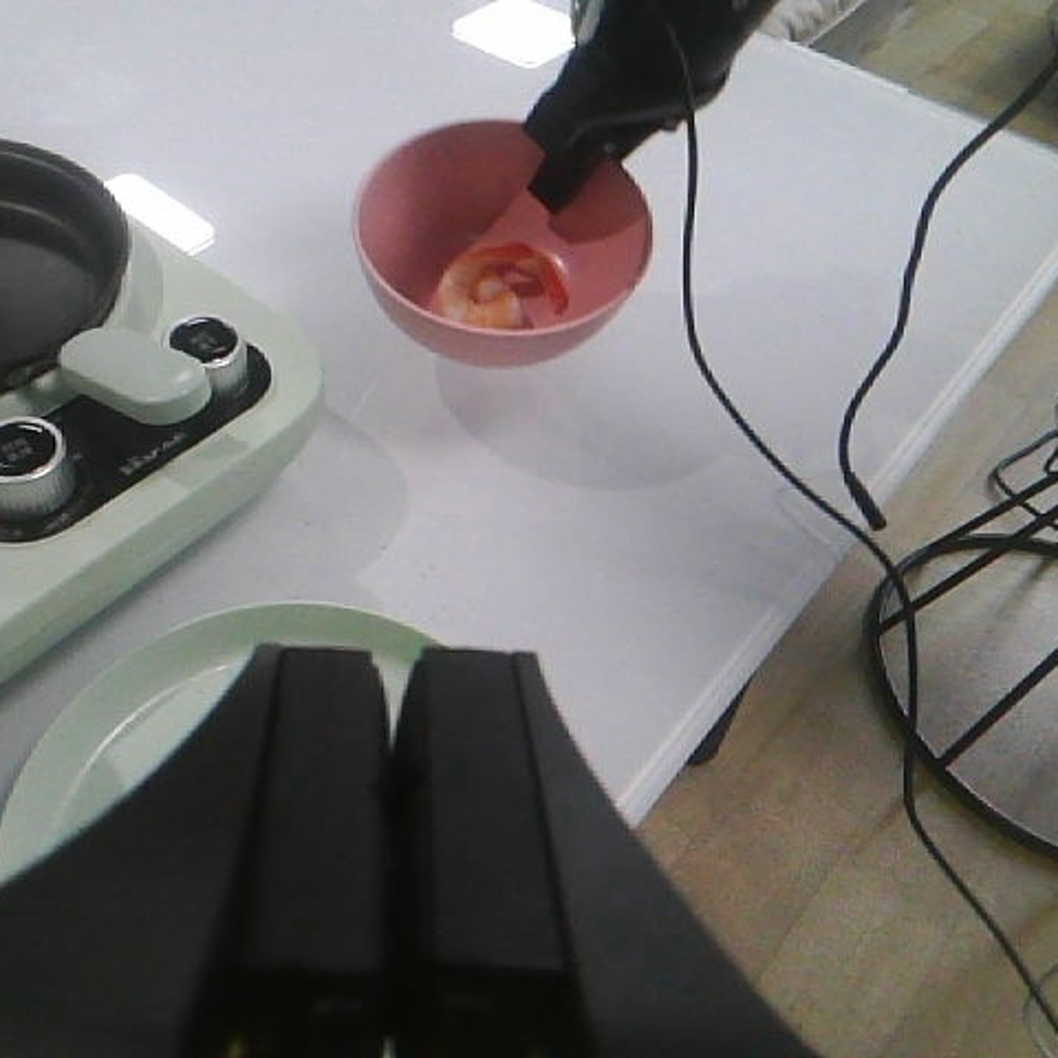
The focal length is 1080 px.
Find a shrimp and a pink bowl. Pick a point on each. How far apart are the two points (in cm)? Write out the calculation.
Shrimp: pixel (488, 285), depth ~ 51.7 cm
Pink bowl: pixel (433, 197), depth ~ 50.6 cm
Offset across the image ~ 4.7 cm
Depth offset = 51.7 - 50.6 = 1.1 cm
Straight-line distance = sqrt(offset across the image**2 + depth offset**2) = sqrt(4.7**2 + 1.1**2) = 4.8 cm
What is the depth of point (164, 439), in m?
0.41
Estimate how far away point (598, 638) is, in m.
0.44
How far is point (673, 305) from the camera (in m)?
0.58
